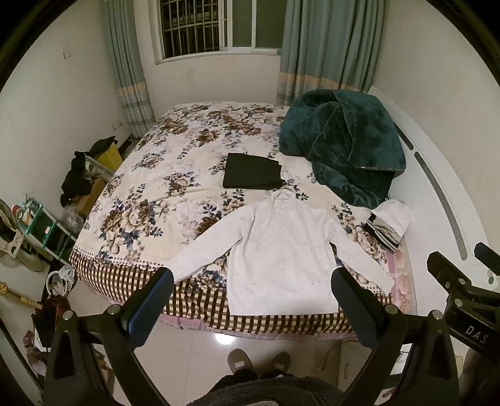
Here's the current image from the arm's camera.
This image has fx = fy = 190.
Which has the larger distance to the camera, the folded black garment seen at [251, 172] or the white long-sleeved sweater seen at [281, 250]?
folded black garment
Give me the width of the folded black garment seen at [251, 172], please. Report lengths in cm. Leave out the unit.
29.4
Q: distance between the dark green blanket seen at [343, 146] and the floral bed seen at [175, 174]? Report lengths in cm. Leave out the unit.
97.1
